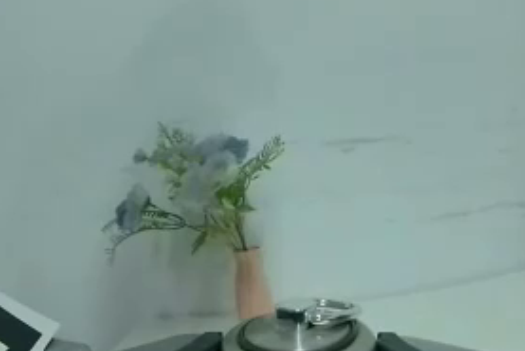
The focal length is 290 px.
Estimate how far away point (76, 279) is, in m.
0.466
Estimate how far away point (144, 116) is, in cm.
47.0
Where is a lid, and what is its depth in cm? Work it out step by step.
Position in the image: (313, 327)
Edge pixels: (241, 330), (357, 330)
Size in pixels = 357 - 241 = 116 px
Actual size ≈ 4.2 cm
Depth = focal length * actual size / size in pixels = 290 * 4.2 / 116 = 10.5 cm
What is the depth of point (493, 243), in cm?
51.2
